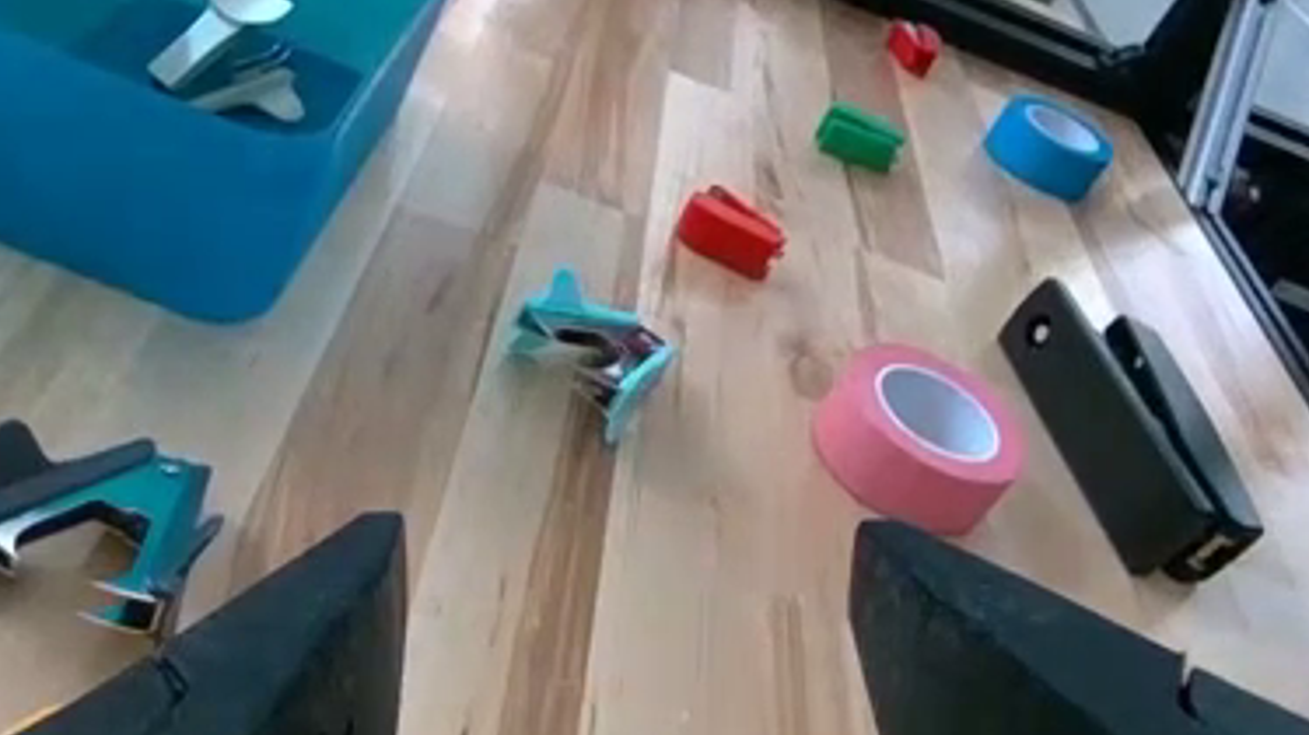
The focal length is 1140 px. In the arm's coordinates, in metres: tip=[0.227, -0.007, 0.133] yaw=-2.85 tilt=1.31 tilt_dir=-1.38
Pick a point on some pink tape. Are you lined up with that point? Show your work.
Pink tape: pixel (918, 439)
Going straight down, the gripper lands: below the image
Gap right in the image ~ 0.144 m
Gap up in the image ~ 0.192 m
Image right, in the arm's axes = (cos(yaw), sin(yaw)) = (cos(-2.85), sin(-2.85)) = (-0.958, -0.287)
Image up, in the arm's axes = (-sin(yaw), cos(yaw)) = (0.287, -0.958)
Move = gap right * image right + gap up * image up = 0.144 * (-0.958, -0.287) + 0.192 * (0.287, -0.958) = (-0.083, -0.225) m
New position = tip + move = (0.227, -0.007) + (-0.083, -0.225) = (0.144, -0.232) m
Distance to move = sqrt((-0.083)**2 + (-0.225)**2) = 0.240 m
Lined up (within 0.02 m)? 0.240 >= 0.02, so no
